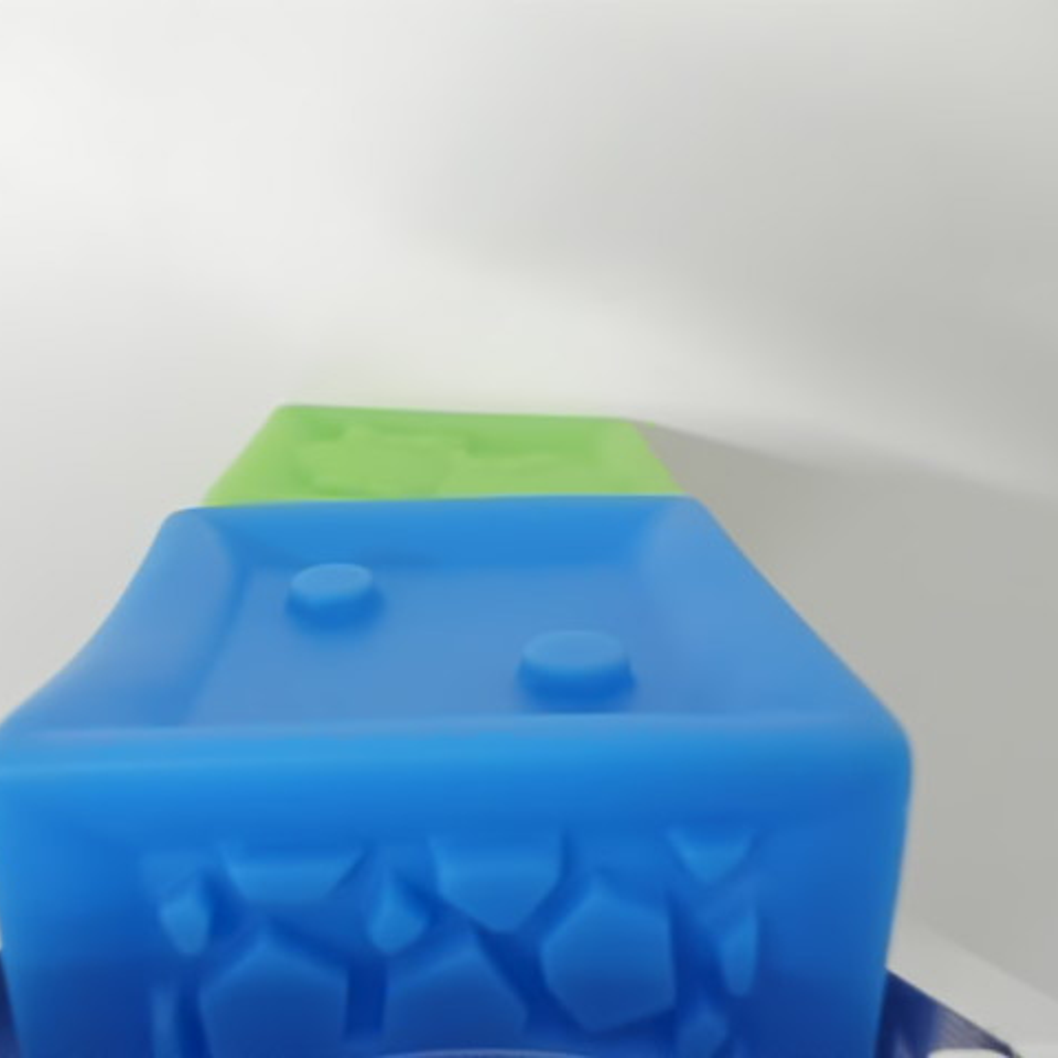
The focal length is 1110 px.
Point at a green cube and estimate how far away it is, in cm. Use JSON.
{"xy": [314, 452], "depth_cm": 14.1}
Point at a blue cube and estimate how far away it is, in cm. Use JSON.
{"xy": [406, 776], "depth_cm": 6.7}
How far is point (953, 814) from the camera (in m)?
0.18
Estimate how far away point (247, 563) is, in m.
0.10
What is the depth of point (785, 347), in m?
0.16
